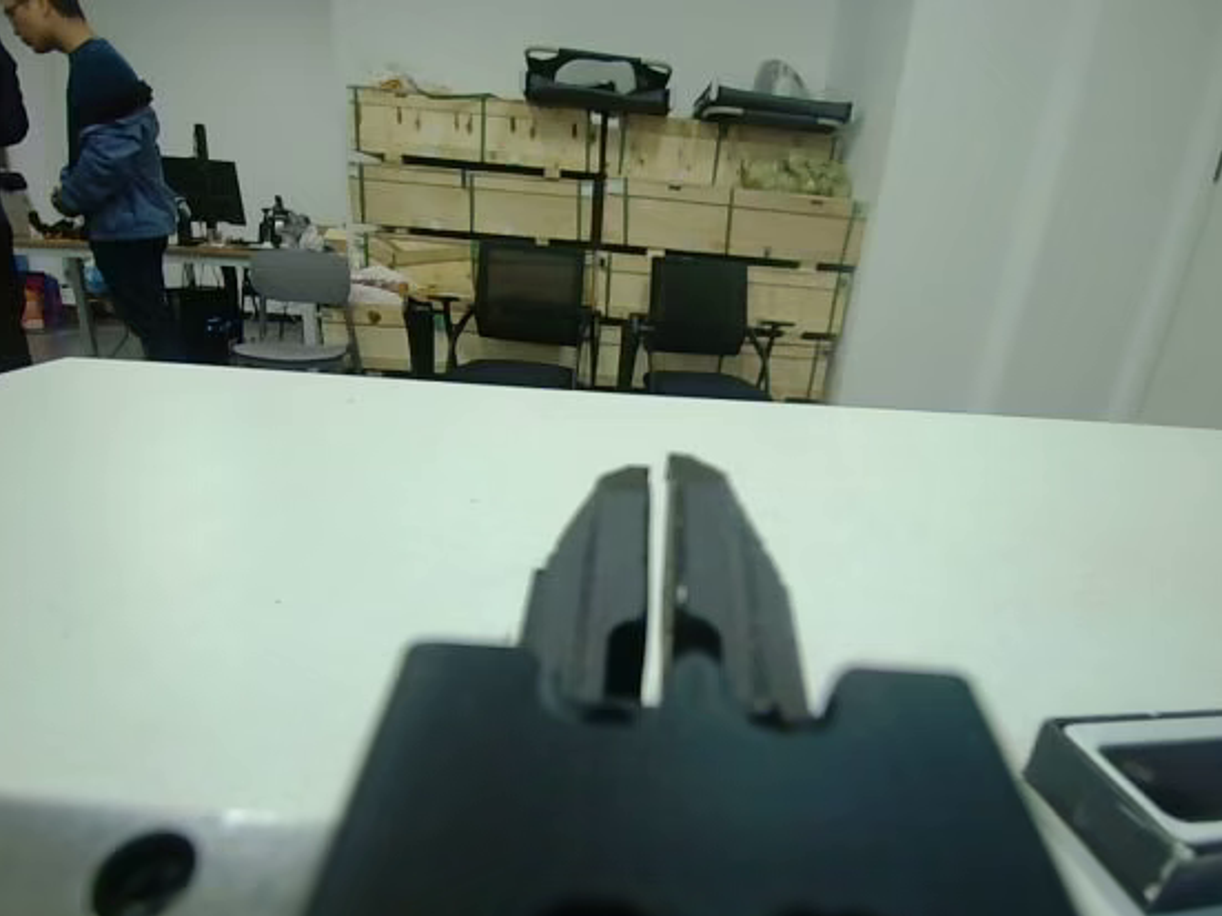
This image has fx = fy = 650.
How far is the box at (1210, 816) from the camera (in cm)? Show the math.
Actual size ≈ 5.9 cm
Edge pixels: (1206, 713), (1215, 903)
Size in pixels = √((1215 − 1206)² + (903 − 713)²) = 190 px
Depth = focal length × actual size ÷ size in pixels = 650 × 5.9 ÷ 190 = 20.2 cm
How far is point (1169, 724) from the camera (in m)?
0.21
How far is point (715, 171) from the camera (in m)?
3.24
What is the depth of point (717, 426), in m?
0.60
